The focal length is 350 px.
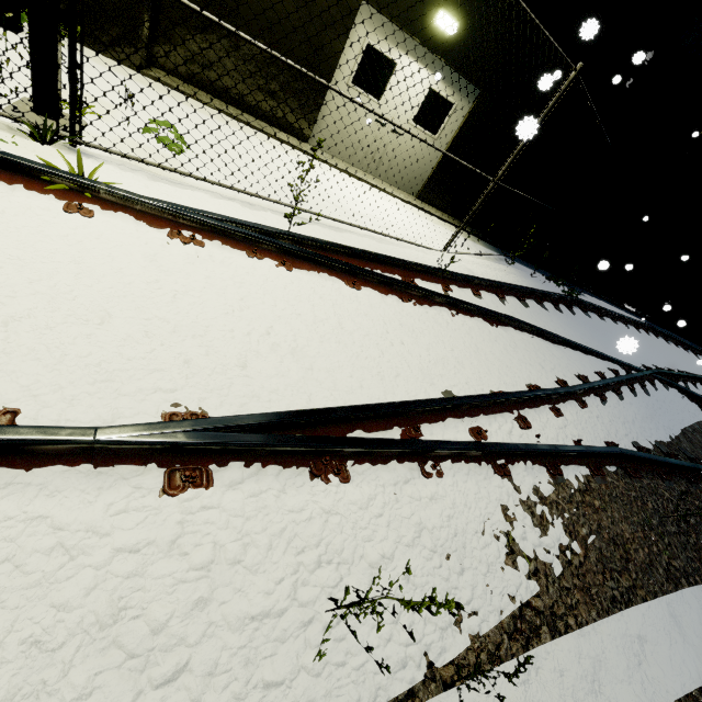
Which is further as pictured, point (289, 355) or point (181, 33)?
point (181, 33)

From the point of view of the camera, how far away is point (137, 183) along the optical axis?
3137 mm

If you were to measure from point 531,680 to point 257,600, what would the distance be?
5.42ft

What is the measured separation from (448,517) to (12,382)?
2.41 meters

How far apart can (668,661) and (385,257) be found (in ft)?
13.7

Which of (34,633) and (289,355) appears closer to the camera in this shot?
(34,633)

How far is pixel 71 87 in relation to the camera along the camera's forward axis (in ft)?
9.87

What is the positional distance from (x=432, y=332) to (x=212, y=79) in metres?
6.42

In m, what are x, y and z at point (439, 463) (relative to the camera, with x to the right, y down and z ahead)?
(0.62, 0.79, 2.47)

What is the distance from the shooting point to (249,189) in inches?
183

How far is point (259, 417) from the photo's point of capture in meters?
1.83

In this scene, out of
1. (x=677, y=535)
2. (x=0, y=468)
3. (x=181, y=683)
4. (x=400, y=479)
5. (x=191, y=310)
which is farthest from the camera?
(x=677, y=535)

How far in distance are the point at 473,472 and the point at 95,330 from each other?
8.60ft

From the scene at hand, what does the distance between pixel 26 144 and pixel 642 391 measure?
336 inches

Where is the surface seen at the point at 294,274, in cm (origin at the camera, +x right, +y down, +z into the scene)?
(-53, -72, 331)

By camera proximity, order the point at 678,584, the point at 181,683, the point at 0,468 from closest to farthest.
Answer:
the point at 181,683, the point at 0,468, the point at 678,584

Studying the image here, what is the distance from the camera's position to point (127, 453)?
1.53 m

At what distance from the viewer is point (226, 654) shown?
1.33m

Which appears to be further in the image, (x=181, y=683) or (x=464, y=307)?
(x=464, y=307)

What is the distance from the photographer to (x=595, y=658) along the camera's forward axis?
2211mm

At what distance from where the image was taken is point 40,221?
2.29 meters

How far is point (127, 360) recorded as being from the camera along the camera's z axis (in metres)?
1.92

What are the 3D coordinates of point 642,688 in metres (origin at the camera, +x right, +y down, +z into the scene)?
(1.86, 2.15, 2.24)
